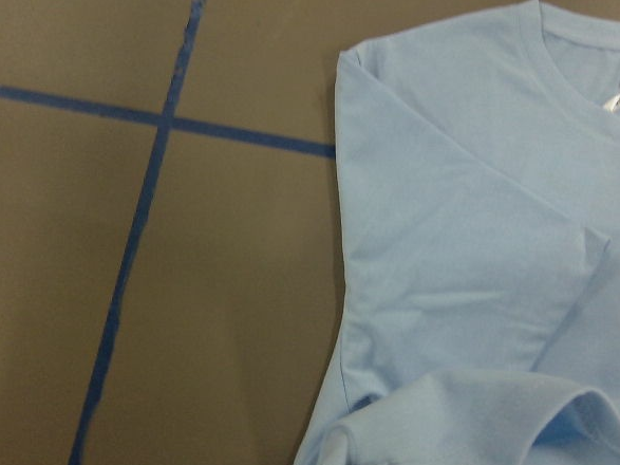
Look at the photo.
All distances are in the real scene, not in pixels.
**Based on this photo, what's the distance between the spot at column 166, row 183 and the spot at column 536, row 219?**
25.9 cm

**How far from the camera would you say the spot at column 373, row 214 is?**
33.6 cm

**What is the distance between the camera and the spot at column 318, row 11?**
38.5 cm

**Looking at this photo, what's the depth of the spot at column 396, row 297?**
32.4 cm

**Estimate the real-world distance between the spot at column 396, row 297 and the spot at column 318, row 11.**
23.0 cm

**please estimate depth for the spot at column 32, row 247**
34.3 cm

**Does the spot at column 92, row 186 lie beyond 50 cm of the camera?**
No

